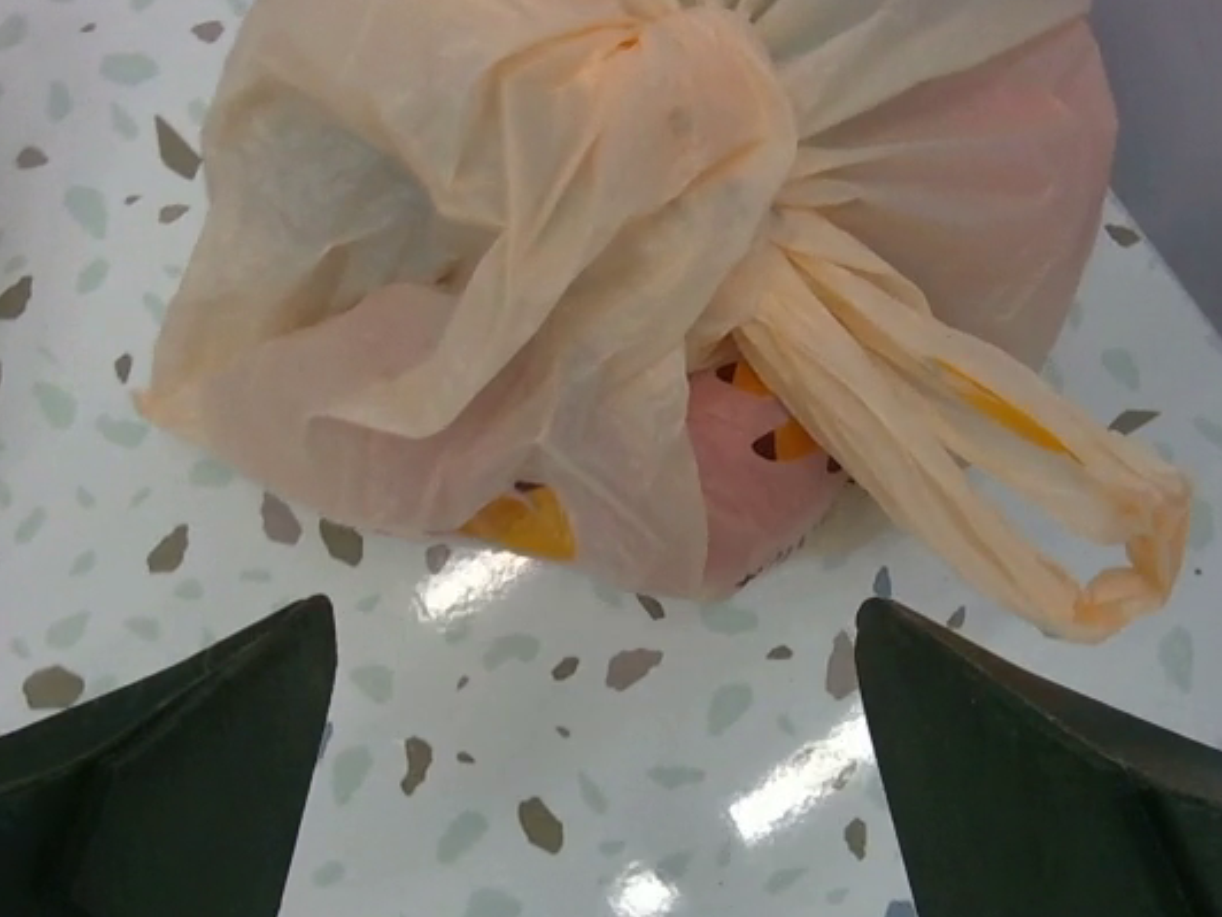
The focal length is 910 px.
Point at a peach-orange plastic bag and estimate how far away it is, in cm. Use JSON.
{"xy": [472, 297], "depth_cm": 17.7}
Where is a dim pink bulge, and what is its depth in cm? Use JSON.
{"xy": [759, 492], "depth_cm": 23.7}
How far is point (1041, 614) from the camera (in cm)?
21.0
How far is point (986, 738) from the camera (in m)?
0.100
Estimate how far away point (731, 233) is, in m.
0.185
